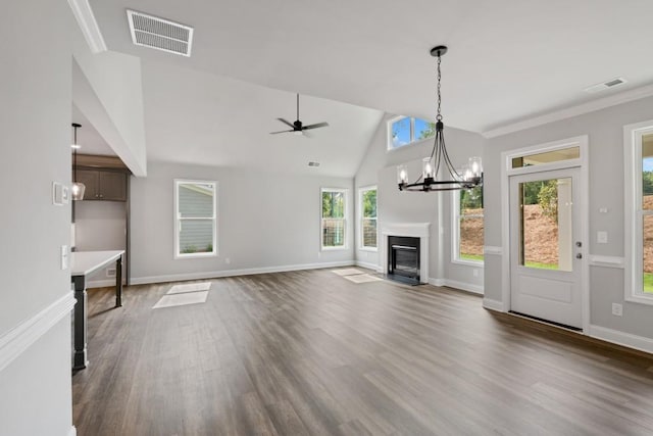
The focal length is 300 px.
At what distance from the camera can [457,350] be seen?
313cm

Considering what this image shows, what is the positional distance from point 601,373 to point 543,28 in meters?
2.89

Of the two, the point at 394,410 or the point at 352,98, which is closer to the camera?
the point at 394,410

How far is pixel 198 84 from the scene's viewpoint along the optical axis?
5.45 meters

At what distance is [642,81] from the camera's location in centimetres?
299

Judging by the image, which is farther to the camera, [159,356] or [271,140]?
[271,140]

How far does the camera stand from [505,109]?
12.4 ft

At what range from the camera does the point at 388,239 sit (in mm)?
7426

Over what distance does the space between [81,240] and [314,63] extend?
6252 millimetres

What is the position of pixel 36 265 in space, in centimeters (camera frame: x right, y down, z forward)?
(-132, 22, 139)

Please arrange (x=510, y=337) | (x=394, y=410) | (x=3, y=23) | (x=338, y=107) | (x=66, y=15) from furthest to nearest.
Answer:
(x=338, y=107)
(x=510, y=337)
(x=394, y=410)
(x=66, y=15)
(x=3, y=23)

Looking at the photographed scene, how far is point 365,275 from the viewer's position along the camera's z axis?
743 cm

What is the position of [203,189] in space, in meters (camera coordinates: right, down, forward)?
(-2.96, -0.69, 7.35)

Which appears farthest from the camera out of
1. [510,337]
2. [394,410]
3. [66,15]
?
[510,337]

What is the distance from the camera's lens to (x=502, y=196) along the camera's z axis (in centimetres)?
446

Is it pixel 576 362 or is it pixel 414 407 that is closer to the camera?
pixel 414 407

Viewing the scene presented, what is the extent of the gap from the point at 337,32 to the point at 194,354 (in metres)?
3.21

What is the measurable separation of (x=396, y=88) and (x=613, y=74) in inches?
78.2

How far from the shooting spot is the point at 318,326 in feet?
12.8

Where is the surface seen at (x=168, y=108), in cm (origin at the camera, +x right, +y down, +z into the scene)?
(-298, -207, 577)

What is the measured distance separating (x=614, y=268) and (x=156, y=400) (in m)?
4.64

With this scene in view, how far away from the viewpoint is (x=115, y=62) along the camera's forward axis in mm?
3117

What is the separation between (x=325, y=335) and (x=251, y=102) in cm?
470
